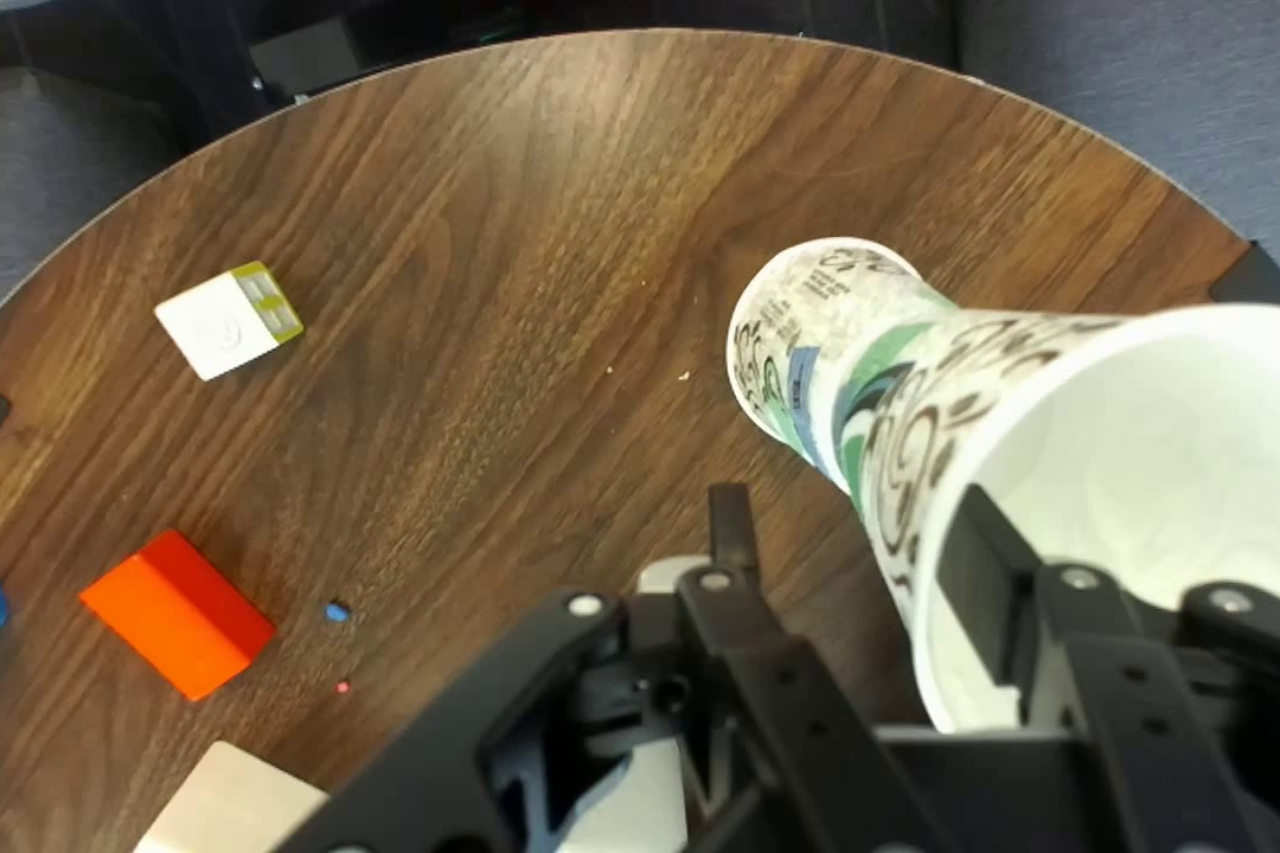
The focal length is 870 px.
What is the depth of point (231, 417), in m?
0.340
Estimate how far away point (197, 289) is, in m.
0.299
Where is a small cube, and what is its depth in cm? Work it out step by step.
Pixel: (228, 321)
Opposite edges: (210, 280), (248, 360)
Apparent size = sqrt((248 - 210)**2 + (360 - 280)**2) = 89 px
True size ~ 3.0 cm
Distance from the camera = focal length * true size / apparent size = 870 * 3.0 / 89 = 29.3 cm
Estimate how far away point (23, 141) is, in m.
0.910
